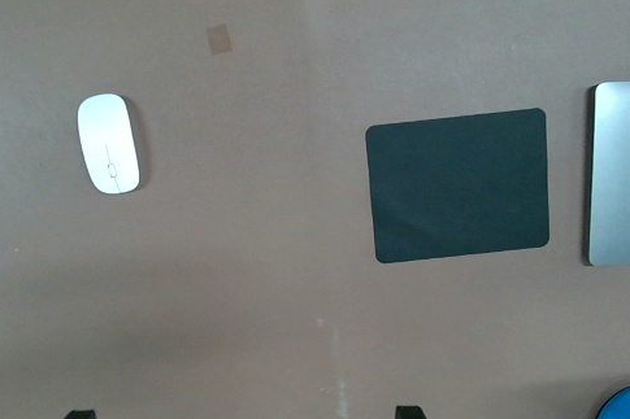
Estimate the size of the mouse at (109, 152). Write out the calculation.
True size ≈ 11.1 cm
Edge pixels: (98, 95), (118, 192)
Size in pixels = √((118 − 98)² + (192 − 95)²) = 99 px
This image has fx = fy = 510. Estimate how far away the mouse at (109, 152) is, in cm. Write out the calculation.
Distance from the camera = focal length × true size ÷ size in pixels = 510 × 11.1 ÷ 99 = 57.2 cm
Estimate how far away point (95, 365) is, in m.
0.63
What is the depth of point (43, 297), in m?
0.61
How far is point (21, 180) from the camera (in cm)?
59.3
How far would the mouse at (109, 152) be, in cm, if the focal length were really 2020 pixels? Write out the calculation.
Distance from the camera = focal length × true size ÷ size in pixels = 2020 × 11.1 ÷ 99 = 226.5 cm
